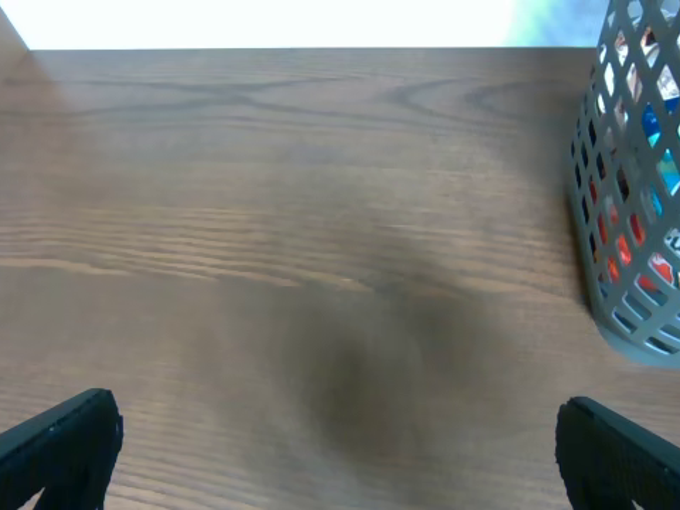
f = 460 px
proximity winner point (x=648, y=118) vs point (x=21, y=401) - Point (x=648, y=118).
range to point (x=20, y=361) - 375 millimeters.
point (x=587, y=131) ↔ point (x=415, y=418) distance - 250 millimeters.
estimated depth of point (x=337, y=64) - 567 millimeters.
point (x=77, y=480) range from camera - 83 millimeters.
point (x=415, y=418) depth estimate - 327 millimeters.
